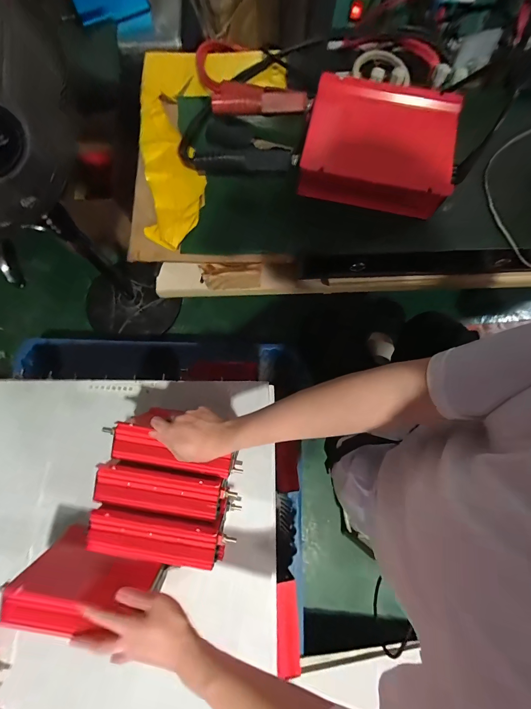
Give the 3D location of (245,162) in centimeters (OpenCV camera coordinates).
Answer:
(-2.8, -26.9, 40.8)

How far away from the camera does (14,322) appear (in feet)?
4.022

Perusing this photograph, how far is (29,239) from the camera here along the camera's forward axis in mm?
1213

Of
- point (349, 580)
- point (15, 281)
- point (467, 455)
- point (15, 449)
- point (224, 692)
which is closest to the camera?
point (467, 455)

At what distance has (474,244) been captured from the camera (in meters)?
0.433

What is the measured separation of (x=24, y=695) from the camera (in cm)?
51.6

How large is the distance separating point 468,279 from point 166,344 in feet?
2.949

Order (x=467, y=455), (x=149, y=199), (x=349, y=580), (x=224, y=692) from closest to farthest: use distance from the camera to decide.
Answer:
1. (x=467, y=455)
2. (x=224, y=692)
3. (x=149, y=199)
4. (x=349, y=580)

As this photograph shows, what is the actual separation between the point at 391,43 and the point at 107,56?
0.608 meters

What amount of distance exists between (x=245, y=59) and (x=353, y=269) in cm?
43.4

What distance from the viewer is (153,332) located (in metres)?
1.195

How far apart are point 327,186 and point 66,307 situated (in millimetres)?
1375

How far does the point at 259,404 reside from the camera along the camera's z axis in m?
0.649

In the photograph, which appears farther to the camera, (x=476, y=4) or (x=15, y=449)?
(x=15, y=449)

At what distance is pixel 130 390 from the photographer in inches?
25.96

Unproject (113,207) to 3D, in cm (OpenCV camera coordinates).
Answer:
(-58.6, -56.7, 112.0)

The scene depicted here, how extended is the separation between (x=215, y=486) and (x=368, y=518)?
0.259m

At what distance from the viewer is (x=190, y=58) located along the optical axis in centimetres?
50.6

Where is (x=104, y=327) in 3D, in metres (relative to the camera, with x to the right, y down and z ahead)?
(-0.667, -0.113, 1.204)

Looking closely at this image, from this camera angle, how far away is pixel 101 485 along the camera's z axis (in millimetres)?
480

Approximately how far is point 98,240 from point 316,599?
1.566 meters

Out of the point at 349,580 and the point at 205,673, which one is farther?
the point at 349,580

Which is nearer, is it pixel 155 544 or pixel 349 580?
pixel 155 544
